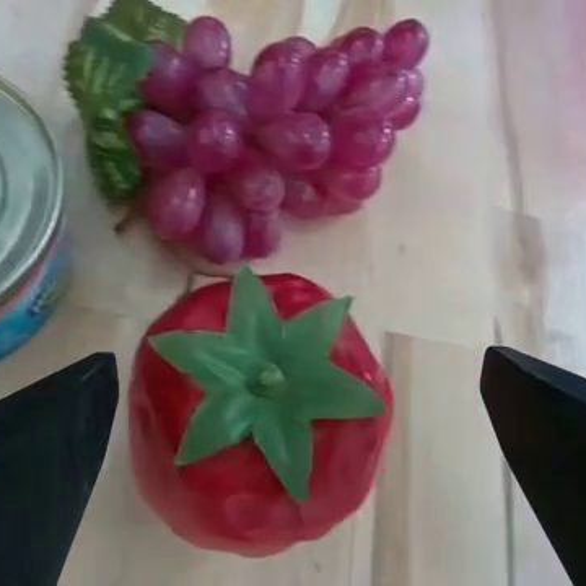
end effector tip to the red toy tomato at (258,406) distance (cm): 1.3
